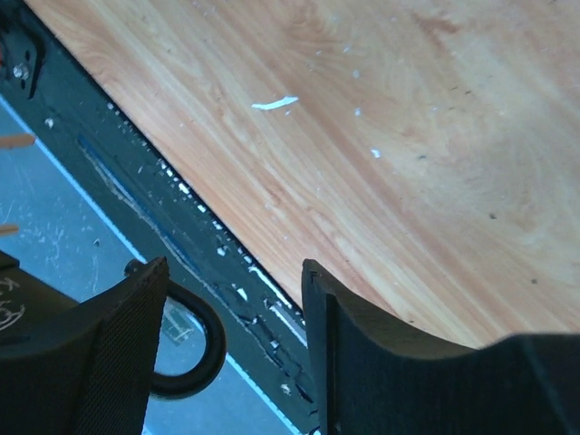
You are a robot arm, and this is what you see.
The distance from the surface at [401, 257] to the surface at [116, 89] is 26 centimeters.
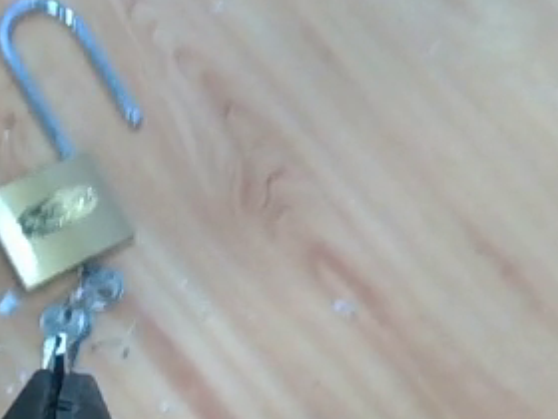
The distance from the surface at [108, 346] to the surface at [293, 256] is 10 centimeters.
